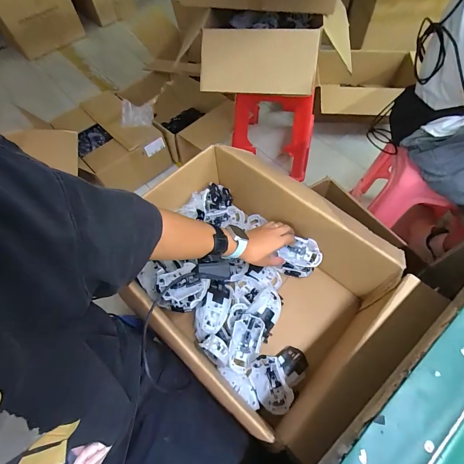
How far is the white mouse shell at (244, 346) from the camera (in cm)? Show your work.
Endpoints: (253, 315), (237, 370)
True size ≈ 12.2 cm
Size in the image = √((253 - 237)² + (370 - 315)²) = 57 px
Focal length ≈ 280 px
Depth = focal length × true size / size in the image = 280 × 12.2 / 57 = 59.9 cm
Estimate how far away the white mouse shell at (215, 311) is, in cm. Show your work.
Endpoints: (227, 287), (196, 338)
True size ≈ 13.4 cm
Size in the image = √((227 - 196)² + (338 - 287)²) = 60 px
Depth = focal length × true size / size in the image = 280 × 13.4 / 60 = 62.5 cm
